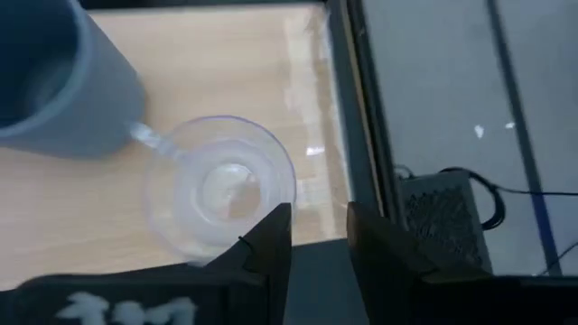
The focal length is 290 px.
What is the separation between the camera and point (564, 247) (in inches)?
54.99

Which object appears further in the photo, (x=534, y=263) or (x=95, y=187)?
(x=534, y=263)

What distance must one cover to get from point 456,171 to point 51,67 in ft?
2.51

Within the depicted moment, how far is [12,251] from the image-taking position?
0.640 ft

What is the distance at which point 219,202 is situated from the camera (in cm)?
21.8

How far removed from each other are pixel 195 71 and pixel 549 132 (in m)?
1.88

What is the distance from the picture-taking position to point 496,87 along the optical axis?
134.4 centimetres

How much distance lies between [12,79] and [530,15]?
2.13m

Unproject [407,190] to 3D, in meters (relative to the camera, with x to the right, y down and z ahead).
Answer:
(0.275, 0.063, 0.682)

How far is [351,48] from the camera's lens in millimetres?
252

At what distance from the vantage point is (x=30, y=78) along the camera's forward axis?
0.649 feet

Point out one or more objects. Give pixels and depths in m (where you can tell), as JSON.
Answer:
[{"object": "clear glass cup", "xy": [221, 190]}, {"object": "grey-blue mug", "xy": [54, 82], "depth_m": 0.208}]

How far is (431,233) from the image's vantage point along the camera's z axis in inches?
26.63

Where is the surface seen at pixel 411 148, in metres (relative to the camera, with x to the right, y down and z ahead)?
(0.508, -0.065, 1.222)

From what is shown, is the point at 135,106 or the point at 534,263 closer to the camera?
the point at 135,106

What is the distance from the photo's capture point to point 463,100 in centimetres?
129.7

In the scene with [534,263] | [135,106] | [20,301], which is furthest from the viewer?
[534,263]

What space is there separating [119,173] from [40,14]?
103 millimetres
